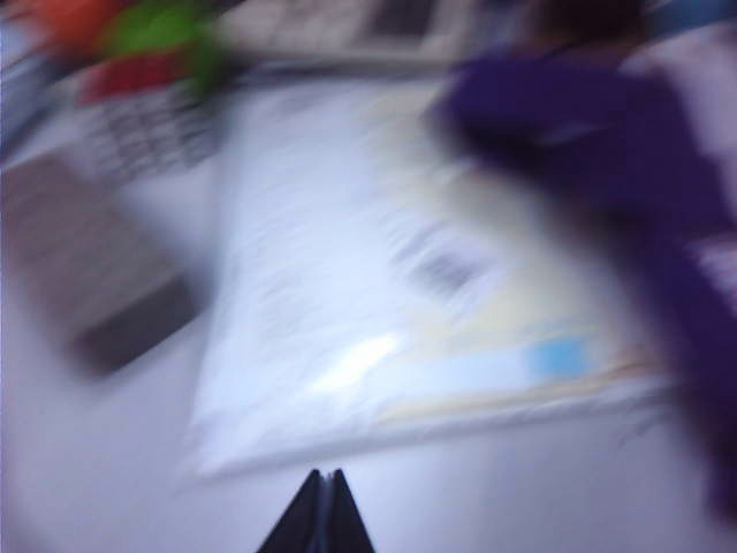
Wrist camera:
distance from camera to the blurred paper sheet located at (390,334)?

253 mm

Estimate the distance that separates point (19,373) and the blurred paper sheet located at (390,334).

183 mm

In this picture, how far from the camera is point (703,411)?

222 mm

